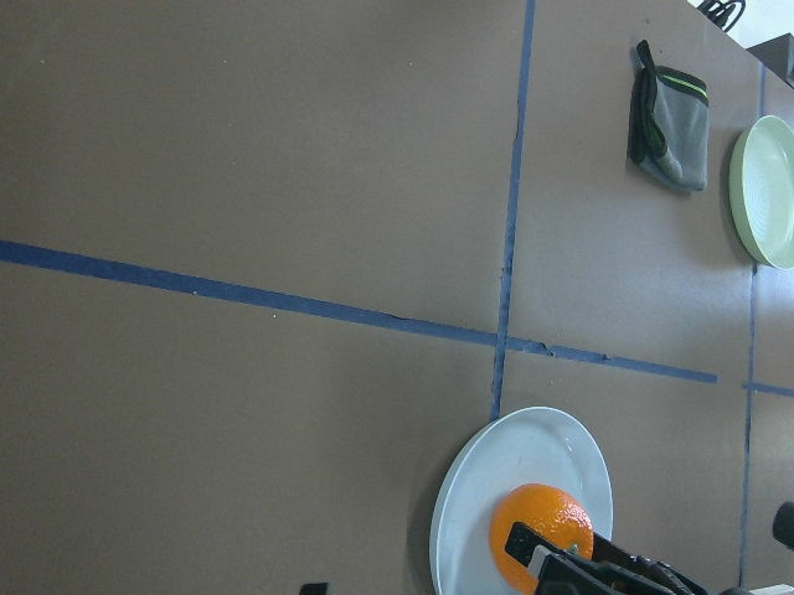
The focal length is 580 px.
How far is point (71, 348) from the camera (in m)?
0.287
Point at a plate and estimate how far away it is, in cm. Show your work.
Position in the image: (762, 160)
Edge pixels: (761, 118), (761, 262)
Apparent span = 262 - 118 = 144 px
Real span ≈ 17.6 cm
Depth = focal length * real span / apparent span = 580 * 17.6 / 144 = 70.9 cm
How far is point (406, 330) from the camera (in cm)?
40.2
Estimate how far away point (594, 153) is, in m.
0.527
